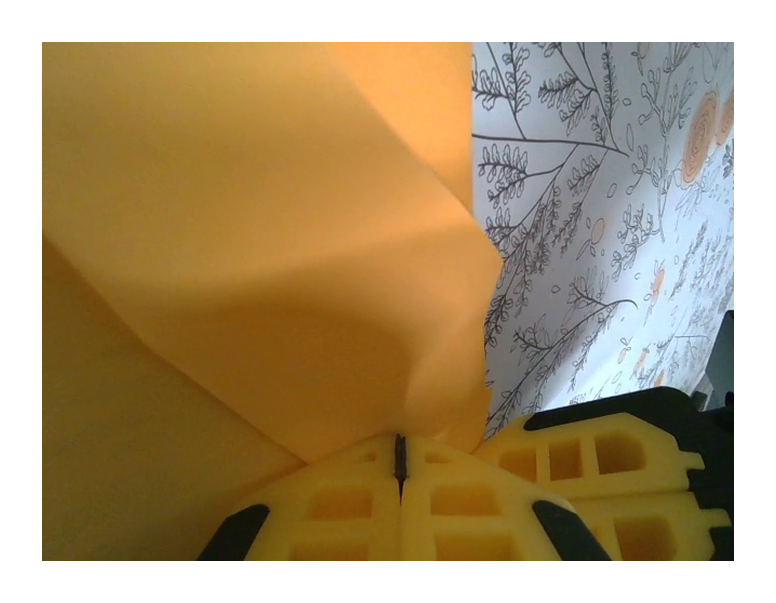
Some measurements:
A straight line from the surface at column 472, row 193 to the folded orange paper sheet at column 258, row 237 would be 0.049 m long.
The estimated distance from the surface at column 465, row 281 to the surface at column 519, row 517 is 0.045 m.
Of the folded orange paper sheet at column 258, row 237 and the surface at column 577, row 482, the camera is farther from the surface at column 577, row 482.
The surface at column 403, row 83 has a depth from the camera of 0.067 m.
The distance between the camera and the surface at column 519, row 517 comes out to 0.060 m.
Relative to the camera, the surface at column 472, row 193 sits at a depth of 0.089 m.
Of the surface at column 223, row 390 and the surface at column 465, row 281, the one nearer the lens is the surface at column 223, row 390.
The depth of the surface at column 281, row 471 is 0.074 m.
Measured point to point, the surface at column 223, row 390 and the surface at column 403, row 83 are 0.055 m apart.
